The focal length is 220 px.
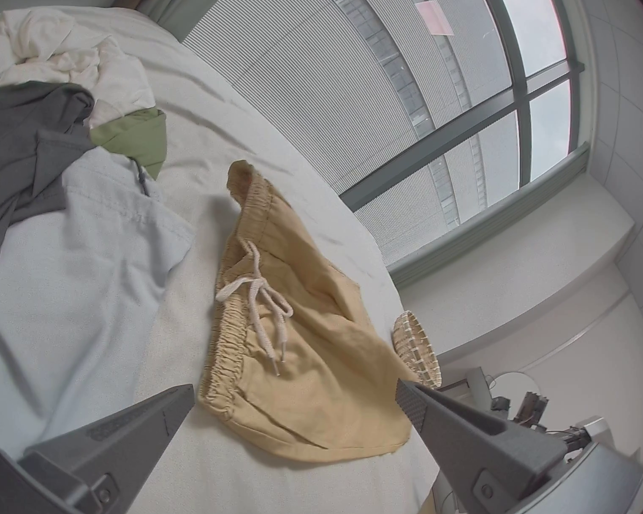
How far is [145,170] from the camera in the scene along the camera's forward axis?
0.176 m

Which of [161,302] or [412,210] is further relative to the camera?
[412,210]

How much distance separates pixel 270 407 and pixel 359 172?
1463 millimetres

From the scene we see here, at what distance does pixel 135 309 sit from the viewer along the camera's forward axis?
119 millimetres

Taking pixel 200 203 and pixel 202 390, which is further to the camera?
pixel 200 203

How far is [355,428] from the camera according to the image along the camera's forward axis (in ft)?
0.901

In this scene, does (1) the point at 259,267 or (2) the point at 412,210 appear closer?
(1) the point at 259,267

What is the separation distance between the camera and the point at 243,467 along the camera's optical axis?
4.77 inches

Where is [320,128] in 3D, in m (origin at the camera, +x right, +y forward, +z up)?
(0.009, 1.152, 0.730)

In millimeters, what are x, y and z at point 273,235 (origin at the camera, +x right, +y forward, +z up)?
(-56, 254, 26)

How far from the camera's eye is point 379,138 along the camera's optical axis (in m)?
1.274

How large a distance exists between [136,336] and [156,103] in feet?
1.222

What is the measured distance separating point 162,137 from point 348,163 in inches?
50.31

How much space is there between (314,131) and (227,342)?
4.164 ft

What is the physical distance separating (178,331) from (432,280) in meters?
2.226

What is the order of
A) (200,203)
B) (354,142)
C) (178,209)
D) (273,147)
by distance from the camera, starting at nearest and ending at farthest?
(178,209)
(200,203)
(273,147)
(354,142)

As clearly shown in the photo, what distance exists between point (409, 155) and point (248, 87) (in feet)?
3.413

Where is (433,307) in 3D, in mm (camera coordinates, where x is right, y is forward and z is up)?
(1063, 1927, -452)

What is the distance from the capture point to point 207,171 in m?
0.299

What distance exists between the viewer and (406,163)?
1.349m

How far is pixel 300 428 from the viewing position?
189 mm

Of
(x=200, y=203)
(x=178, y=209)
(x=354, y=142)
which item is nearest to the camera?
(x=178, y=209)

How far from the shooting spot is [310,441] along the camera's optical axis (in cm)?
19.1
